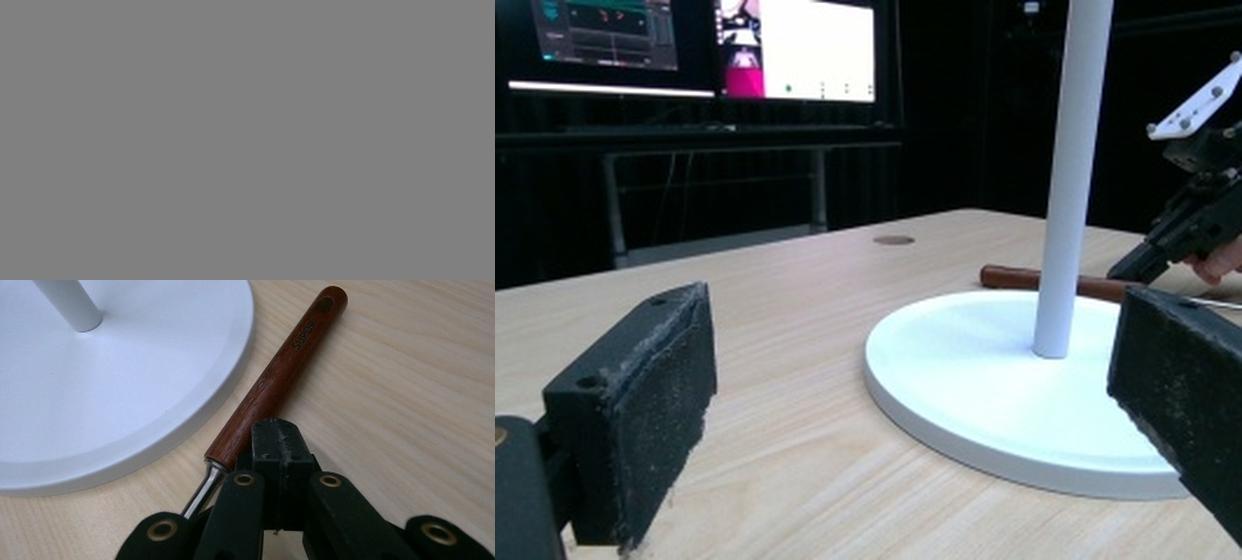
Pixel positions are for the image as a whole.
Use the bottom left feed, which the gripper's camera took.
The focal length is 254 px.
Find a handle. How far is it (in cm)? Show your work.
Location: (280, 372)
Edges: (265, 367), (292, 386)
Apparent span = sqrt((292 - 265)^2 + (386 - 367)^2) = 33 px
True span ≈ 1.7 cm
Depth = focal length * true span / apparent span = 254 * 1.7 / 33 = 13.1 cm
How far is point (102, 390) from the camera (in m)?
0.132
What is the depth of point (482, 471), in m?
0.106
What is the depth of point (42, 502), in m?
0.118
